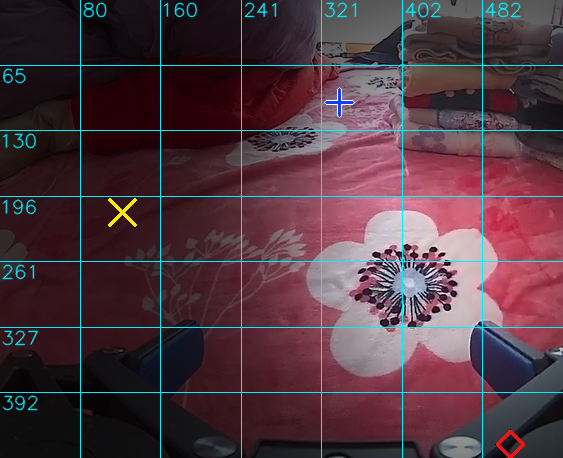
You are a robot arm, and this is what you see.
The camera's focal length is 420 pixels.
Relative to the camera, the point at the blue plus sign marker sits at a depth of 0.87 metres.
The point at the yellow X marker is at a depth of 0.54 metres.
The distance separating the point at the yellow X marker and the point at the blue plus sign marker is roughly 0.53 metres.
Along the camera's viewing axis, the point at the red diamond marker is 0.06 metres out.
